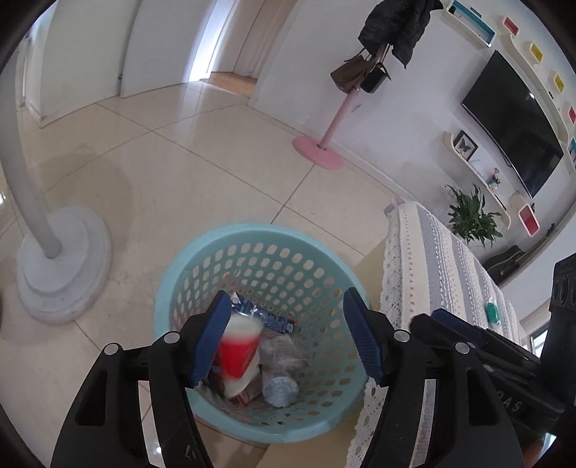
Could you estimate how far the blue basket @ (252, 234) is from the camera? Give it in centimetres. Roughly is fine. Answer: 30 cm.
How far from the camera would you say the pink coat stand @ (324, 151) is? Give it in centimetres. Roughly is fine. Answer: 138 cm.
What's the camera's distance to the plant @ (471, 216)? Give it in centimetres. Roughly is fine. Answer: 110 cm.
